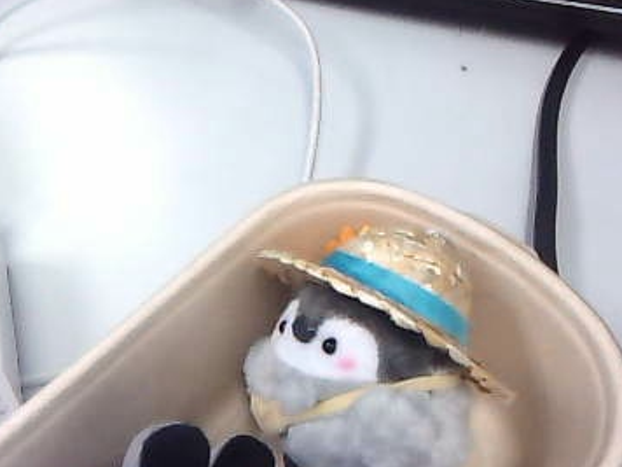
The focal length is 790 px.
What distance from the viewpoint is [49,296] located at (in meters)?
0.27

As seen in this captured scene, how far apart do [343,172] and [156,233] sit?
73 mm

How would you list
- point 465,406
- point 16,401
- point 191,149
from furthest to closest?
1. point 191,149
2. point 16,401
3. point 465,406

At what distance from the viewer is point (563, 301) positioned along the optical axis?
0.682 feet

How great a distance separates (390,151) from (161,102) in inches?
3.76

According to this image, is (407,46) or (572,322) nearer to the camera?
(572,322)

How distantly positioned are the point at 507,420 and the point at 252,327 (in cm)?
7.8

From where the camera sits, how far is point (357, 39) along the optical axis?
1.125 feet

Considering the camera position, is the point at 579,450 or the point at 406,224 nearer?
the point at 579,450

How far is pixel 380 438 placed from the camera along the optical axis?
182 millimetres

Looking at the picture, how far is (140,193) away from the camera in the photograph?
29.2 cm

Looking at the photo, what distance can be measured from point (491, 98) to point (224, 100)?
108 mm

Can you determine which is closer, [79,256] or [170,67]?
[79,256]

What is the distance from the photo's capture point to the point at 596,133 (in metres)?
0.31

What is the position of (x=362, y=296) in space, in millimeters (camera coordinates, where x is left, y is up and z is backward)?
(-12, -15, -190)

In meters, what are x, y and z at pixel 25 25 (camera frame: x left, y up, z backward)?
(0.128, 0.094, -0.349)

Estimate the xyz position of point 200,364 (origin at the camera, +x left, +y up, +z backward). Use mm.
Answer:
(32, -37, -227)

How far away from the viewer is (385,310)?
0.19 meters

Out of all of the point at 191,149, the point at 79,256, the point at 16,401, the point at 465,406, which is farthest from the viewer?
the point at 191,149

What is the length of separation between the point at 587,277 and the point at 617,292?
0.034 feet

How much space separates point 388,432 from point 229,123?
167 mm

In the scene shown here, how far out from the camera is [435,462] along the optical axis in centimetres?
18.5

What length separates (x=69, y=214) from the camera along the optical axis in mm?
287
